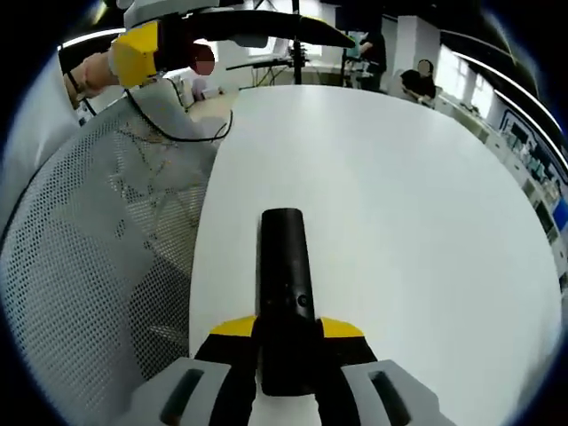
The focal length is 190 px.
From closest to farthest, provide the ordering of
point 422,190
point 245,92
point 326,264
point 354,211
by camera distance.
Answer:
point 326,264 < point 354,211 < point 422,190 < point 245,92

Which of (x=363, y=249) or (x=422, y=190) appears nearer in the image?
(x=363, y=249)

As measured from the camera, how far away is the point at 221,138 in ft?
0.945

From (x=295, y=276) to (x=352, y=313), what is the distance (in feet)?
0.183

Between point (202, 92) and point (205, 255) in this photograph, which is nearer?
point (205, 255)

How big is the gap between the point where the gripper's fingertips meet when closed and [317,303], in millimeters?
13

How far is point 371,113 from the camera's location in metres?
0.384

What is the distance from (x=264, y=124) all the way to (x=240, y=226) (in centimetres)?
24.1

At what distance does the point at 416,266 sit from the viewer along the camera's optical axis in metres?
0.143

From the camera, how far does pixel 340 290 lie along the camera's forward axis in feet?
0.445

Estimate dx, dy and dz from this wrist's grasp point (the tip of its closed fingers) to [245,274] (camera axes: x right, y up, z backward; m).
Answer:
(-0.044, 0.016, -0.018)

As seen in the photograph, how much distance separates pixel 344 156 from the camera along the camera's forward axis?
9.63 inches

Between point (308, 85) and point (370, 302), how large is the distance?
751 mm

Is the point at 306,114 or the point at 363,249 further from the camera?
the point at 306,114

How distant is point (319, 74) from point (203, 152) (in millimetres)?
2181

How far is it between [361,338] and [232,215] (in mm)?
156

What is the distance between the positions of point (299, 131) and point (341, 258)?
0.780 ft

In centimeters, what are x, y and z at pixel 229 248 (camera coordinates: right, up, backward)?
(-5.1, -1.9, -16.1)

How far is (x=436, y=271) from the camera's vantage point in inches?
5.41

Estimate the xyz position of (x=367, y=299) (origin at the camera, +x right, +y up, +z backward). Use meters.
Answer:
(0.064, -0.057, -0.130)

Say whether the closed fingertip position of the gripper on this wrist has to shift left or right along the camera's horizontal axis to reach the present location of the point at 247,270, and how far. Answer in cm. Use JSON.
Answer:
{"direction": "left", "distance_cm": 4.3}

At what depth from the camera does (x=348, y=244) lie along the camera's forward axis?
0.526 ft

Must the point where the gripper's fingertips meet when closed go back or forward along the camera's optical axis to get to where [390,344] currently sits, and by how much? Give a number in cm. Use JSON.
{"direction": "back", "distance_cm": 2.2}

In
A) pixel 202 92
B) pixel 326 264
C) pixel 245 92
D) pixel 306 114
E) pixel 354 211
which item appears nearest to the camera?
pixel 326 264

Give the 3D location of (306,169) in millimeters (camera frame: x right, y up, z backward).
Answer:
(25, 71, -225)

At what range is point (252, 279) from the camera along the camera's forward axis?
5.64 inches

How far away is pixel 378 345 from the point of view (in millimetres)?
106
